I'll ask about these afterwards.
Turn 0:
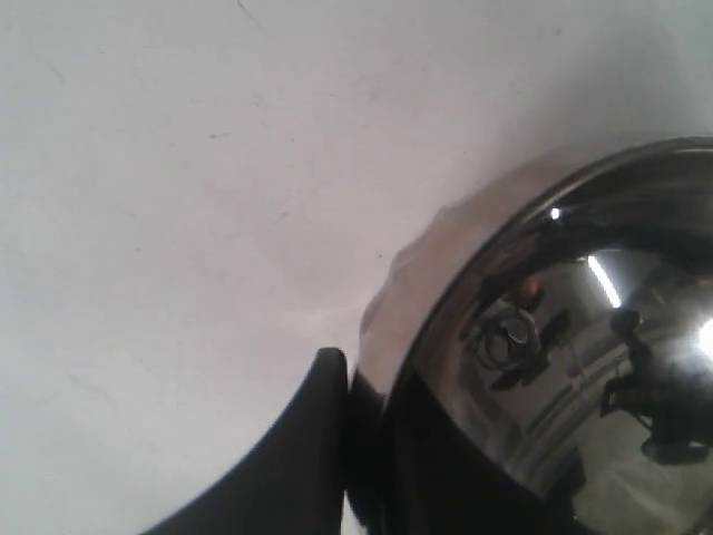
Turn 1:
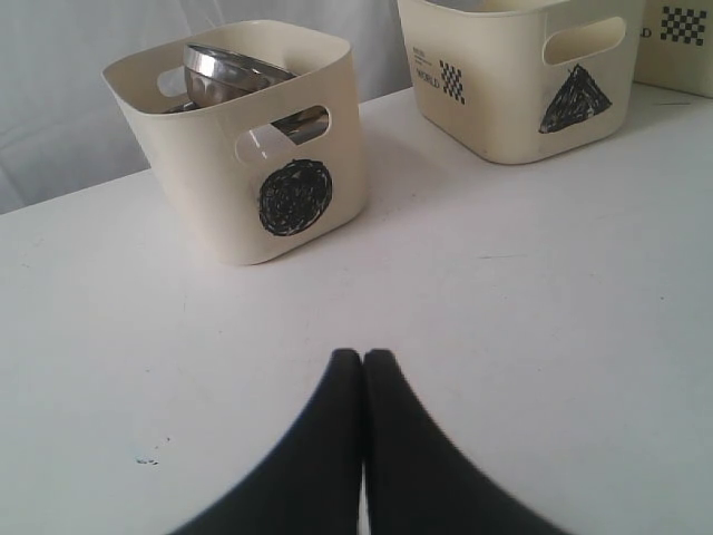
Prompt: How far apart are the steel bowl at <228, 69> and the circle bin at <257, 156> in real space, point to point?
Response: Close to 80 millimeters.

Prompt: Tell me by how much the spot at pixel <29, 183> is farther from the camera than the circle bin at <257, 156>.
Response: Looks like 289 millimeters.

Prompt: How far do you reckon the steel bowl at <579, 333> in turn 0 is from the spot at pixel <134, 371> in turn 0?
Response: roughly 112 millimeters

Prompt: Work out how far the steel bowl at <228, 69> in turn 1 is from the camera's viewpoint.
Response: That's 441 millimeters.

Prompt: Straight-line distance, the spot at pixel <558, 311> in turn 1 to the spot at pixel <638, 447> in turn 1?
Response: Close to 102 millimeters.

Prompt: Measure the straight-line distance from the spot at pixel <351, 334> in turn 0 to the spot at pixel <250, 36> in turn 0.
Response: About 79 millimeters.

